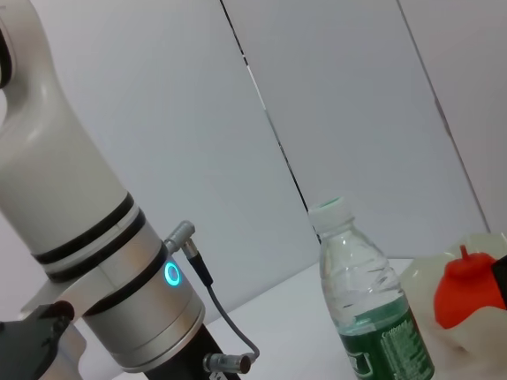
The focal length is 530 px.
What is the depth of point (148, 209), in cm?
89.8
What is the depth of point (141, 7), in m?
0.930
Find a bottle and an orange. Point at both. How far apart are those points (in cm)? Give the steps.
Bottle: pixel (366, 305), depth ~ 39.6 cm
Orange: pixel (461, 289), depth ~ 48.3 cm
Difference in the image plane ~ 10.2 cm
Depth difference = 48.3 - 39.6 = 8.7 cm
Straight-line distance = sqrt(difference in the image plane**2 + depth difference**2) = sqrt(10.2**2 + 8.7**2) = 13.4 cm
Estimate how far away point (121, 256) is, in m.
0.332
